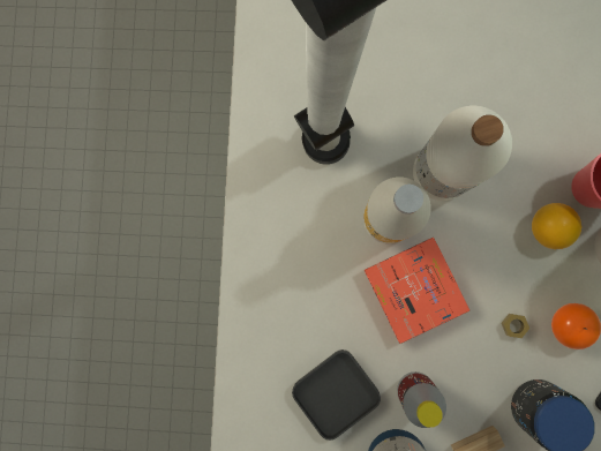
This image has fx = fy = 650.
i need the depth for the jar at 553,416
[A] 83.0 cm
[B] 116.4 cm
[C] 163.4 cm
[A]
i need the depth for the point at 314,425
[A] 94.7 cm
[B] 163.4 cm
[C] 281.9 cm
[A]
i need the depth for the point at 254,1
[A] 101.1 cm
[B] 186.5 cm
[A]
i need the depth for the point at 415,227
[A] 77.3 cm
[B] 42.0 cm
[A]
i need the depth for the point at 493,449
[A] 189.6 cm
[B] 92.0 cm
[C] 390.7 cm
[B]
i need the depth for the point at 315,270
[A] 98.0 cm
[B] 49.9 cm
[A]
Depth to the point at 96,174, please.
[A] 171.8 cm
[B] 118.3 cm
[A]
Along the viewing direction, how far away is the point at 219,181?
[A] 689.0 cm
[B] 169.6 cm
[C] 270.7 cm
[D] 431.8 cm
[B]
